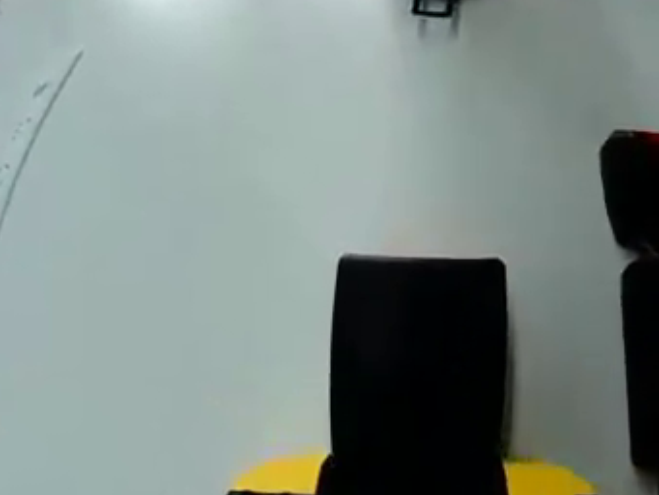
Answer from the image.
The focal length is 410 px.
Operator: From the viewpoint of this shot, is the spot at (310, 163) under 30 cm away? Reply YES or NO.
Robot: YES.
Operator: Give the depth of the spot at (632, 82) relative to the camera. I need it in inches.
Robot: 6.0 in or so.
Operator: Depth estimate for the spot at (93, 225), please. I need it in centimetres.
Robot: That's 18.6 cm.
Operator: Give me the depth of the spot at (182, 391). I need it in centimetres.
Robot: It's about 14.4 cm away.
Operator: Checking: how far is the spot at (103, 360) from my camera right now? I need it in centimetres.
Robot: The camera is 15.7 cm from the spot at (103, 360).
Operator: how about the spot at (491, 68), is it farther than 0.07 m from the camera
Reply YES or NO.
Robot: YES.
